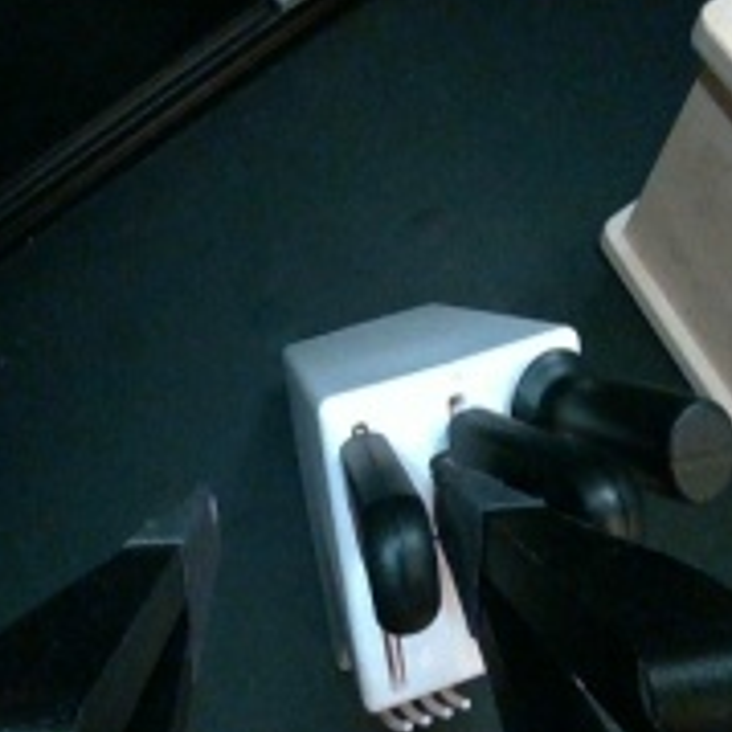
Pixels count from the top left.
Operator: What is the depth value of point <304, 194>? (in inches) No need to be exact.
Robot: It's about 14 in away.
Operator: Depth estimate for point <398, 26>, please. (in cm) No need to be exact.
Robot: Close to 38 cm.
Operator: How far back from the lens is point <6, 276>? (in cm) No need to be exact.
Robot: Point <6, 276> sits about 33 cm away.
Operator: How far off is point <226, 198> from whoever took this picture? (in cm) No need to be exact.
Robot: Its depth is about 34 cm.
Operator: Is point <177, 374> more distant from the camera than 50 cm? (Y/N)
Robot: N
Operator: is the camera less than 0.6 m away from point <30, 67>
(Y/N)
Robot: Y
